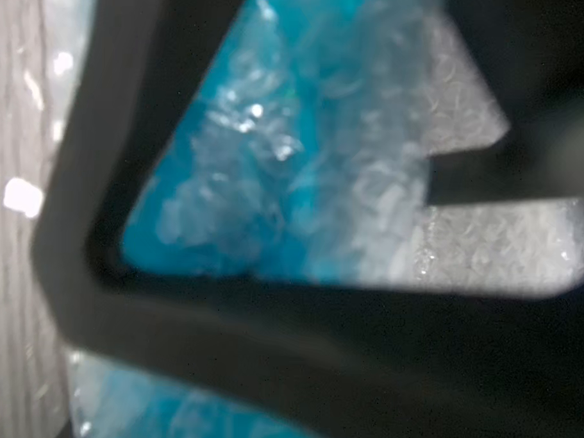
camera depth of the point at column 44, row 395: 10.2cm
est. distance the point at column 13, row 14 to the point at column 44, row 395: 8.5cm
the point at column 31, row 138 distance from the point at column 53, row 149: 0.6cm
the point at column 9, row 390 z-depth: 9.7cm
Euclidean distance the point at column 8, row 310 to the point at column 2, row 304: 0.2cm
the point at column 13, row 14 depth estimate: 8.9cm
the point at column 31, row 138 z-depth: 9.4cm
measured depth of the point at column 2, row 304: 9.5cm
